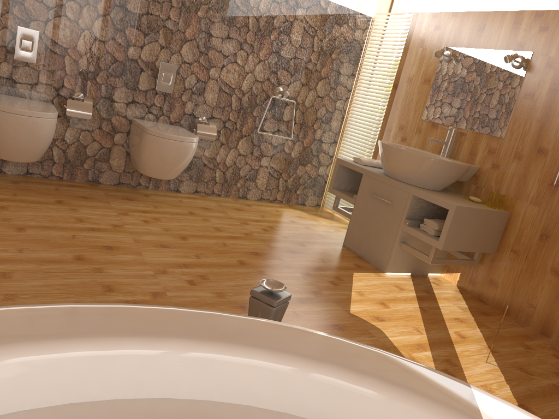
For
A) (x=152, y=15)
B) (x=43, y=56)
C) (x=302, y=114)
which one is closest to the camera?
(x=43, y=56)

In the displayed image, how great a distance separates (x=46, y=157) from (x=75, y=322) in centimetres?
314

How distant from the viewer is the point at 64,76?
3.12 m

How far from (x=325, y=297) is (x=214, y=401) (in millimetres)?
2031

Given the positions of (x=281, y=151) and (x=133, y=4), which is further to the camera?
(x=281, y=151)

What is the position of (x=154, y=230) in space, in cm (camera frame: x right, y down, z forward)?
(-72, 12, 280)

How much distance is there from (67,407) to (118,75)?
3.20m

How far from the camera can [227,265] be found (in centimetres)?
255

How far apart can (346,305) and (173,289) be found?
34.1 inches

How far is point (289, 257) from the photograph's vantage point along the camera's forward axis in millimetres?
2913

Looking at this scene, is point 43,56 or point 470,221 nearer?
point 470,221

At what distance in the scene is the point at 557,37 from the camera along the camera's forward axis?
2.76 meters

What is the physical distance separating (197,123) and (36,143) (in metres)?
1.20

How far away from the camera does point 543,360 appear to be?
6.78 feet

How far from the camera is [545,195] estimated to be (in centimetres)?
274

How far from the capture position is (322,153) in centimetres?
429

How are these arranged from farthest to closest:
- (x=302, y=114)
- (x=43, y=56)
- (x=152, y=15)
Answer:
(x=302, y=114) → (x=152, y=15) → (x=43, y=56)

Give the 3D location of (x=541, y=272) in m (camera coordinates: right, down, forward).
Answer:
(1.08, 0.26, 2.00)

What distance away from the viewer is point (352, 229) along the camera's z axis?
3.37m

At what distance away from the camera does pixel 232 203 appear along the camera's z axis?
3869 millimetres

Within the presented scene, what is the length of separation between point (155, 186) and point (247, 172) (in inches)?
29.8

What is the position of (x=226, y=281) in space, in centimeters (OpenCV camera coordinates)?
(-26, 35, 235)

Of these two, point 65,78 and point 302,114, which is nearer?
point 65,78
